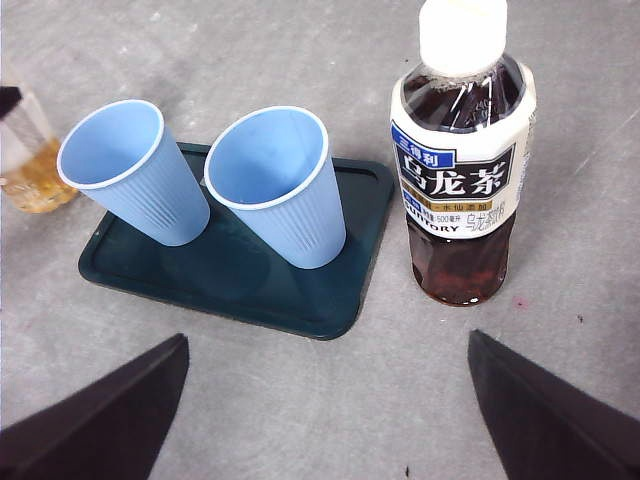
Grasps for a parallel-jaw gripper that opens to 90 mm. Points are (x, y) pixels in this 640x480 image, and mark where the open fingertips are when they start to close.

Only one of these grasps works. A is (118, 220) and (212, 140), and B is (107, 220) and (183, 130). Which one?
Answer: B

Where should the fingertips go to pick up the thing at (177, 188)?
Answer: [[85, 204], [178, 128]]

